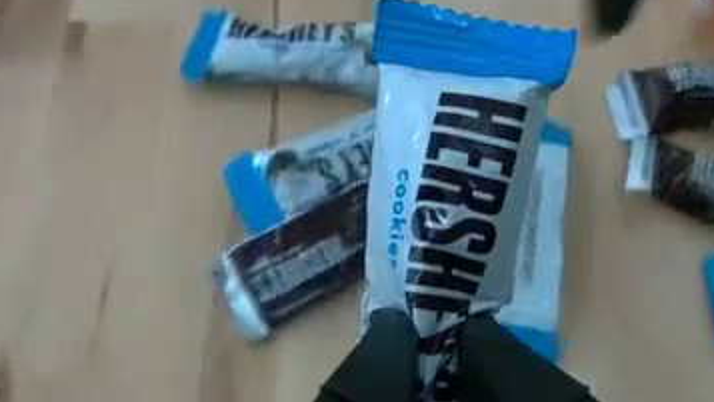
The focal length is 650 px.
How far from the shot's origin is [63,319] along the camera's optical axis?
0.676ft

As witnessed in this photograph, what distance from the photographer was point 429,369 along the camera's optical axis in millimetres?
90

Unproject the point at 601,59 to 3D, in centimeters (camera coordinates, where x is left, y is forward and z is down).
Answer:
(-9.8, 25.9, -5.7)

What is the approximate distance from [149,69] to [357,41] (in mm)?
83

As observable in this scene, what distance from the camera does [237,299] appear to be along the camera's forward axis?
0.666 ft

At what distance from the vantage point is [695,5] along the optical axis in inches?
10.79

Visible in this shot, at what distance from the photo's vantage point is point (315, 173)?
0.221 metres

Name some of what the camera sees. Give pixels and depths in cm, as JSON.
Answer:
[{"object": "blue-and-white candy", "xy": [457, 161], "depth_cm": 10.0}]

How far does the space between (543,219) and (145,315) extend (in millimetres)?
132

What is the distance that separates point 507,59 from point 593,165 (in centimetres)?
14.5

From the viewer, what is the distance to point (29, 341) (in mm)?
203

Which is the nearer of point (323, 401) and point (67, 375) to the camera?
point (323, 401)

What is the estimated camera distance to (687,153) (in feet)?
0.736

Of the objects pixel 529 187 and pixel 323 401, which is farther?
pixel 529 187

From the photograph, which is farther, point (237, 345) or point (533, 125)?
point (237, 345)

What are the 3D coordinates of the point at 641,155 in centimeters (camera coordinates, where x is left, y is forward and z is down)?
(-10.1, 22.8, -1.6)

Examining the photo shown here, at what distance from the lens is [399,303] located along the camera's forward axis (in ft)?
0.331

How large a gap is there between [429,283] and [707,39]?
0.741 feet
